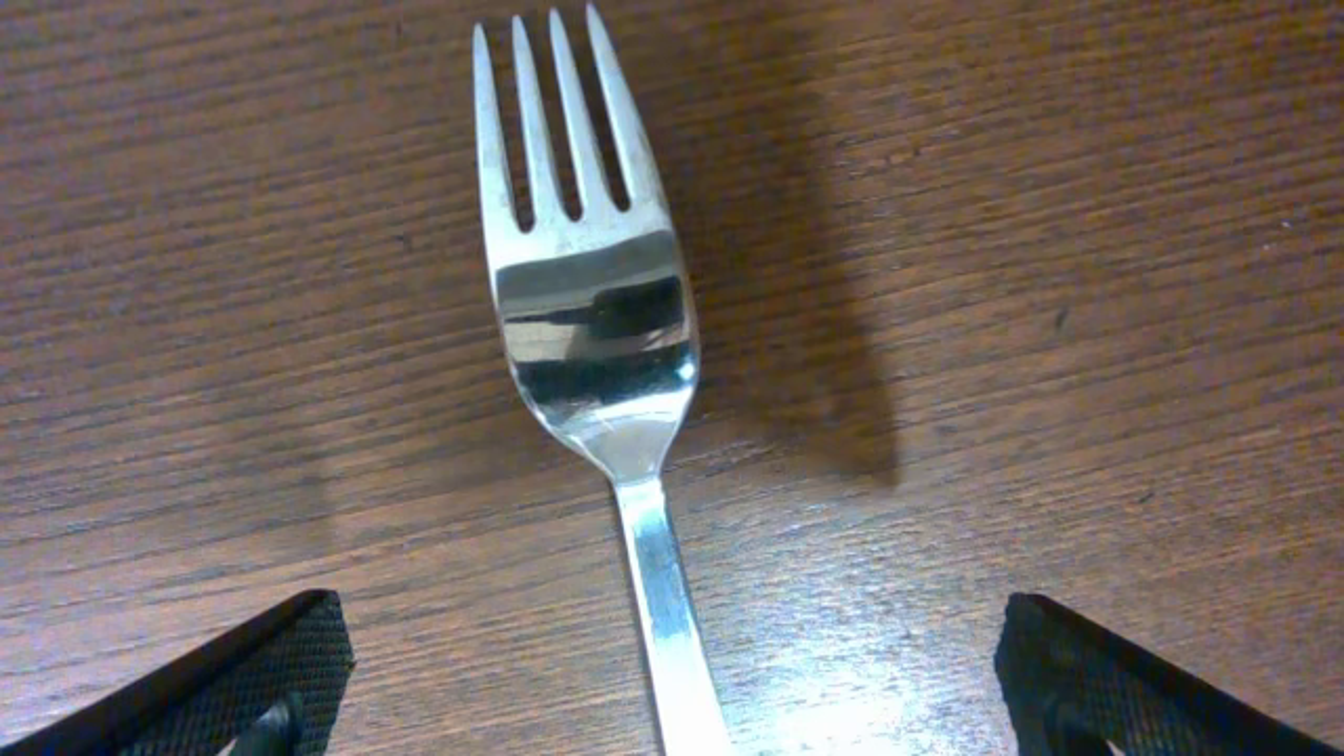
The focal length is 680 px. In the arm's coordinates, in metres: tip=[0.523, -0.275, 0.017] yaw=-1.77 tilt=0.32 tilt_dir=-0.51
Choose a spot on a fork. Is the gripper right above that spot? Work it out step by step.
Fork: at (591, 284)
Spot straight below the gripper: (656, 582)
Offset right in the image ~ -0.010 m
Offset up in the image ~ 0.047 m
Image right, in the arm's axes = (cos(yaw), sin(yaw)) = (cos(-1.77), sin(-1.77)) = (-0.198, -0.980)
Image up, in the arm's axes = (-sin(yaw), cos(yaw)) = (0.980, -0.198)
Move = offset right * image right + offset up * image up = -0.010 * (-0.198, -0.980) + 0.047 * (0.980, -0.198) = (0.048, 0.000) m
Goal = tip + move = (0.523, -0.275) + (0.048, 0.000) = (0.571, -0.275) m
Length of the move = sqrt(0.048**2 + 0.000**2) = 0.048 m
Lined up (within 0.02 m)? 0.048 >= 0.02, so no
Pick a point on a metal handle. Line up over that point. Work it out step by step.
Metal handle: at (679, 689)
Spot straight below the gripper: (656, 582)
Offset right in the image ~ 0.004 m
Offset up in the image ~ -0.021 m
Image right, in the arm's axes = (cos(yaw), sin(yaw)) = (cos(-1.77), sin(-1.77)) = (-0.198, -0.980)
Image up, in the arm's axes = (-sin(yaw), cos(yaw)) = (0.980, -0.198)
Move = offset right * image right + offset up * image up = 0.004 * (-0.198, -0.980) + (-0.021) * (0.980, -0.198) = (-0.021, 0.000) m
Goal = tip + move = (0.523, -0.275) + (-0.021, 0.000) = (0.502, -0.275) m
Length of the move = sqrt((-0.021)**2 + 0.000**2) = 0.021 m
Already lined up (within 0.02 m)? 0.021 >= 0.02, so no
